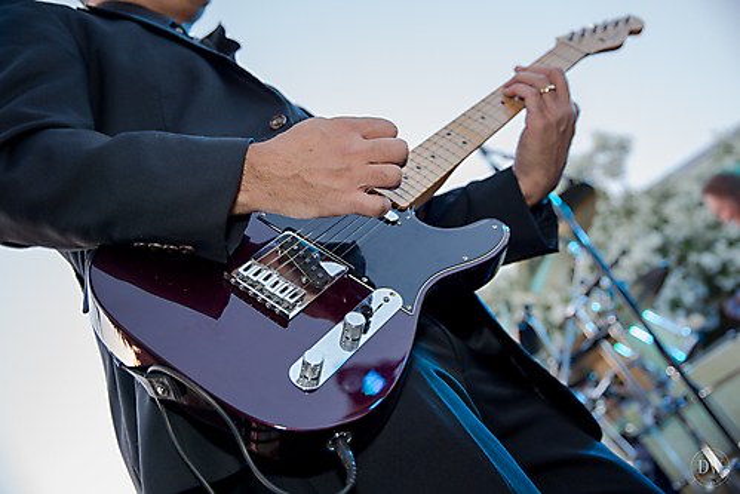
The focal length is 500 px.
**Question:** Please identify which of the guitar neck at (x=466, y=135) and the guitar bridge at (x=286, y=275) is nearest the camera.
**Answer:** The guitar bridge.

**Question:** Find the true width of the guitar bridge at (x=286, y=275). Report lengths in centimetres.
**Answer:** Approximately 8.1 cm.

**Question:** Judging by the image, how wide do you think the guitar neck at (x=466, y=135) is, in centimetres?
**Answer:** Approximately 4.9 cm.

**Question:** How wide is the chrome control plate at (x=335, y=337), so I know how far to open the claw, in centimetres?
**Answer:** Approximately 3.0 cm.

**Question:** Need depth of the chrome control plate at (x=335, y=337) from the camera. Report lengths in centimetres.
**Answer:** Approximately 44.1 cm.

